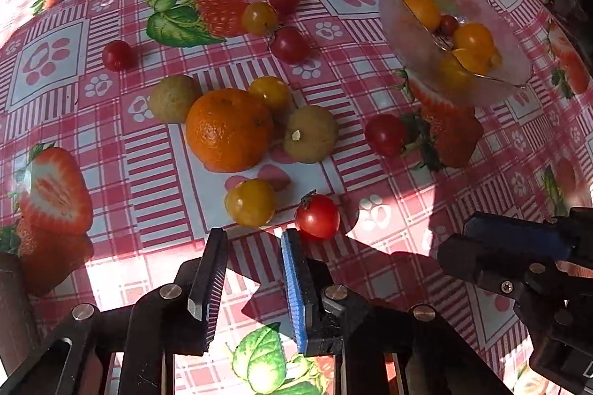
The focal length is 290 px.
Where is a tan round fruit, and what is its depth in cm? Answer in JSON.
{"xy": [311, 125], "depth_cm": 12.9}
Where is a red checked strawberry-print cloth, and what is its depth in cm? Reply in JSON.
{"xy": [22, 70], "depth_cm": 16.8}
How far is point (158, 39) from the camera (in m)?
0.18
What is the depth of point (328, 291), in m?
0.08
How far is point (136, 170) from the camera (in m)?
0.14
